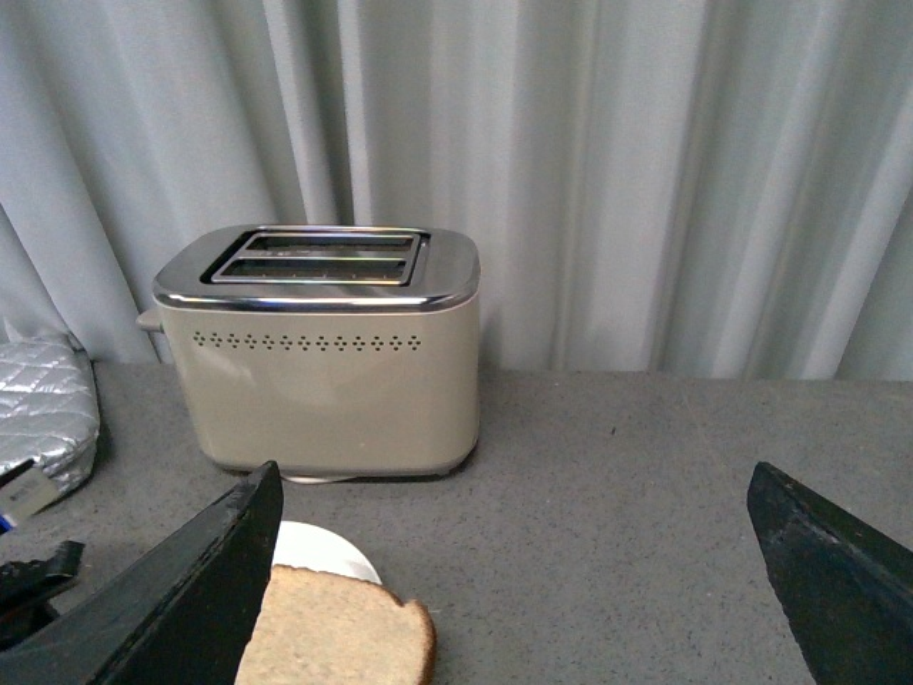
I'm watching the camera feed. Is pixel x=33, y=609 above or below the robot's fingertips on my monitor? below
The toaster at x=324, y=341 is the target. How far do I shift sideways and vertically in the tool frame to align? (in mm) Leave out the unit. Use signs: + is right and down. [-106, 133]
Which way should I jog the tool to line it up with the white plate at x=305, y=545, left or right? left
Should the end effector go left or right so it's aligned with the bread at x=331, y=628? left
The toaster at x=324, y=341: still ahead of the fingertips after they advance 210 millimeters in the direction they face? yes
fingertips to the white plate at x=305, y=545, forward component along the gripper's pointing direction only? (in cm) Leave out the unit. 21.7
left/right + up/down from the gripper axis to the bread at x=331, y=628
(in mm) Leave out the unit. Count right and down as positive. [-84, 246]
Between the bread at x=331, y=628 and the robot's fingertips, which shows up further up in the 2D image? the robot's fingertips
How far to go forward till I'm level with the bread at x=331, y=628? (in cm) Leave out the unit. 13.4
